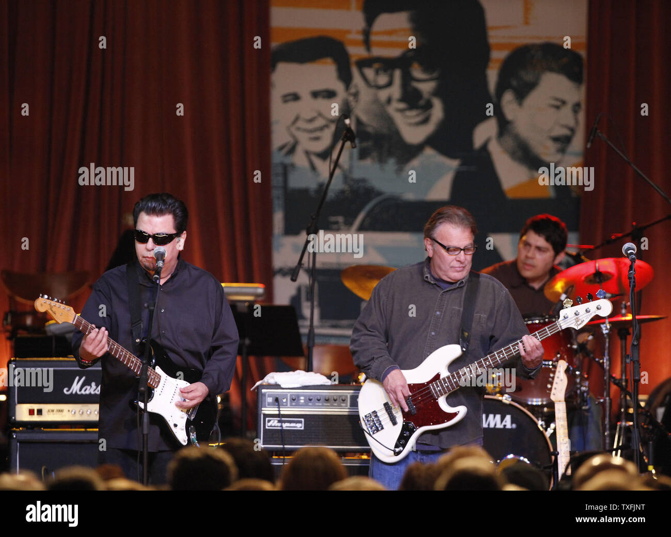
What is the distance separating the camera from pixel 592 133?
6383mm

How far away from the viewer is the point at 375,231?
28.4 feet

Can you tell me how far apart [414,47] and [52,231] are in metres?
4.54

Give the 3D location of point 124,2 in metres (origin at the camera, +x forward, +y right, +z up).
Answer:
(8.16, -2.28, 2.87)

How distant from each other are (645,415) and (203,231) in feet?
16.0

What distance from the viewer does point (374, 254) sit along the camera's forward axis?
8.65 meters

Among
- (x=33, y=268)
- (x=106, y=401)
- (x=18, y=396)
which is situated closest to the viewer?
(x=106, y=401)

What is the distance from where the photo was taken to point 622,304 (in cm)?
684

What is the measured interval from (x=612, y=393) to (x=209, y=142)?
5.26 metres

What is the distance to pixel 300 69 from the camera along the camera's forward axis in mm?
8625

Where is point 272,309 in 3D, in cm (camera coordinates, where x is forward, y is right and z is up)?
(599, -50, -33)

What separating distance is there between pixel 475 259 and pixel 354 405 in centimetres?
397

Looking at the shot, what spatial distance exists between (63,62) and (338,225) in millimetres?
3478

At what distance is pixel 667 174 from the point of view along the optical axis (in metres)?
8.47

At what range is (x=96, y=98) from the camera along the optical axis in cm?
818

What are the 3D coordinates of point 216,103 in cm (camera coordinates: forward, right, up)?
(835, -131, 182)

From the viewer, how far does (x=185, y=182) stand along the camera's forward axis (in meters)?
8.32

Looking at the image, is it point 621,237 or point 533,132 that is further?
point 533,132

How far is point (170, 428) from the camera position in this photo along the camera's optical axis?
13.1ft

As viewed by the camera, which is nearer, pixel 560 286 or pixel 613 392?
pixel 560 286

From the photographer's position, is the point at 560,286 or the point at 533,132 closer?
the point at 560,286

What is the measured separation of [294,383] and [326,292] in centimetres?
353

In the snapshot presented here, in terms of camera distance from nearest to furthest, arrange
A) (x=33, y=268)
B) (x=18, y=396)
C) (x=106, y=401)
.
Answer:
(x=106, y=401) < (x=18, y=396) < (x=33, y=268)
